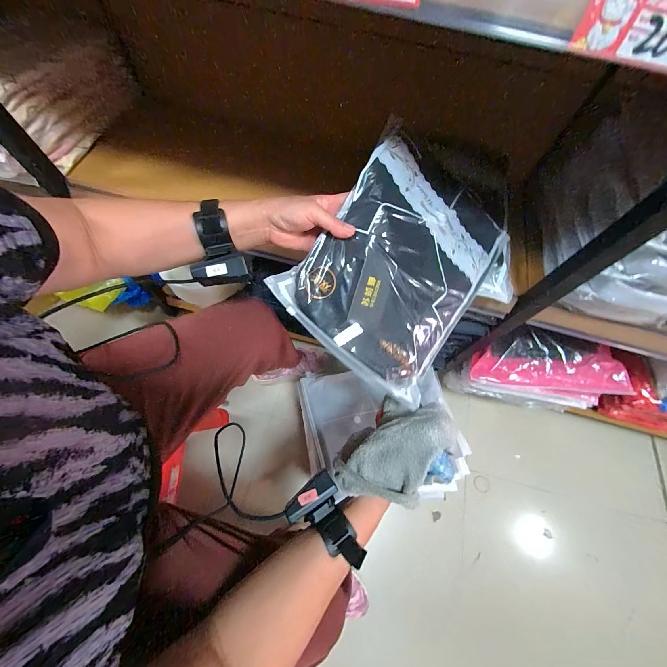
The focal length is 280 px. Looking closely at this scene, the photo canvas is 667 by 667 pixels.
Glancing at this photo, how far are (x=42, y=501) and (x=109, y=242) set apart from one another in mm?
255

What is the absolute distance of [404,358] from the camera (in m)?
0.383

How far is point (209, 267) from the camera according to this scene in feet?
1.133

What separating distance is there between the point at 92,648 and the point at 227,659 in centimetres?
12.8

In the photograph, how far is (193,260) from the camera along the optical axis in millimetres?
354

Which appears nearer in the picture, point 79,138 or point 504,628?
point 79,138

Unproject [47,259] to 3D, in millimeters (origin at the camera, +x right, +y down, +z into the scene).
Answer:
(-240, -62, 238)

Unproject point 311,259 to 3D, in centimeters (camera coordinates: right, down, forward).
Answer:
(-2.9, -9.6, 37.0)

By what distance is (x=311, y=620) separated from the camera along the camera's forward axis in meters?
0.289

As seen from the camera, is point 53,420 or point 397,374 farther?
point 397,374

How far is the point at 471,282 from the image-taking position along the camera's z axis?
43.7 cm

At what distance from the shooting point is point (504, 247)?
1.557ft

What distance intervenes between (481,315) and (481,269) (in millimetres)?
134

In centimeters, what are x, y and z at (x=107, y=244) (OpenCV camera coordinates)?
(-25.3, -9.9, 31.8)

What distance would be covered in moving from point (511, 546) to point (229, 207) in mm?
1352

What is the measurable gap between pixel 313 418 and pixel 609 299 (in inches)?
21.96

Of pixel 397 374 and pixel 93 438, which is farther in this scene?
pixel 397 374

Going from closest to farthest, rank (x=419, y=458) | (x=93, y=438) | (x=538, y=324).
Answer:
(x=93, y=438), (x=419, y=458), (x=538, y=324)

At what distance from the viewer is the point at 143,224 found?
321mm

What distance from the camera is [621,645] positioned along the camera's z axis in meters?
0.763

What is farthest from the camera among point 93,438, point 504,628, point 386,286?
point 504,628

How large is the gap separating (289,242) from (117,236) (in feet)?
0.629

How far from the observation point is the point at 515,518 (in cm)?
105.3
